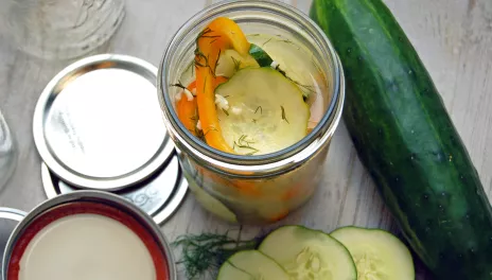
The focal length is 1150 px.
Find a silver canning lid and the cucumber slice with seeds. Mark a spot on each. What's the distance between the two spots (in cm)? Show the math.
Silver canning lid: at (141, 194), depth: about 66.6 cm
Cucumber slice with seeds: at (262, 111), depth: about 57.7 cm
Difference across the image: about 8.3 cm
Depth difference = 66.6 - 57.7 = 8.9 cm
Total distance = sqrt(difference across the image^2 + depth difference^2) = sqrt(8.3^2 + 8.9^2) = 12.2 cm
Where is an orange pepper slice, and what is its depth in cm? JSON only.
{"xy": [207, 76], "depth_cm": 57.5}
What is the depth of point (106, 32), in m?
0.698
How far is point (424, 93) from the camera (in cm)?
62.7
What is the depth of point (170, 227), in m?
0.659
